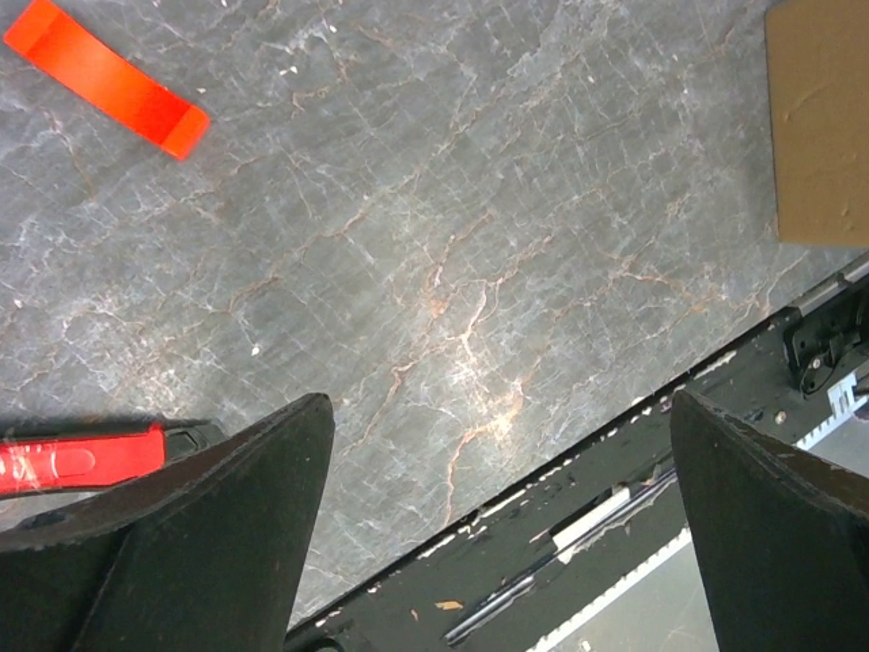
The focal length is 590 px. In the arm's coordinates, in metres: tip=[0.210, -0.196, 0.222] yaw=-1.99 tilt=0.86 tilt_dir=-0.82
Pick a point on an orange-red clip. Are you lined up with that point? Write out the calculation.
Orange-red clip: at (46, 37)
Spot straight below the gripper: (352, 323)
Error right in the image ≈ -0.129 m
Error up in the image ≈ 0.133 m
Image right, in the arm's axes = (cos(yaw), sin(yaw)) = (cos(-1.99), sin(-1.99)) = (-0.407, -0.913)
Image up, in the arm's axes = (-sin(yaw), cos(yaw)) = (0.913, -0.407)
Move = error right × image right + error up × image up = -0.129 × (-0.407, -0.913) + 0.133 × (0.913, -0.407) = (0.174, 0.064) m
Goal = tip + move = (0.210, -0.196) + (0.174, 0.064) = (0.384, -0.132) m
Length of the move = √(0.174² + 0.064²) = 0.185 m
Lined up (within 0.02 m)? 0.185 ≥ 0.02, so no
